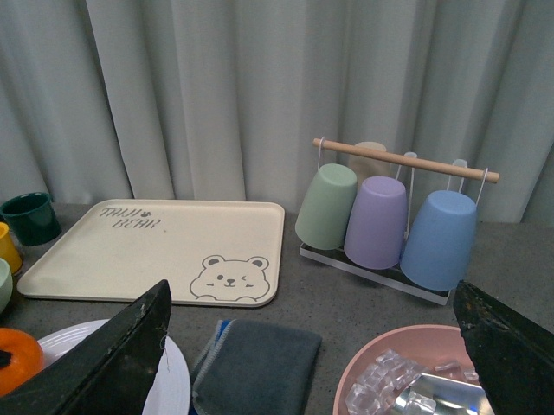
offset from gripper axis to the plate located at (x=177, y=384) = 0.109 meters left and 0.254 meters down
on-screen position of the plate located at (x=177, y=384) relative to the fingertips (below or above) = below
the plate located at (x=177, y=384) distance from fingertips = 0.307 meters
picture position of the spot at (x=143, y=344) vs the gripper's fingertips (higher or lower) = lower
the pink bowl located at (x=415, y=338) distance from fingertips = 0.263 meters
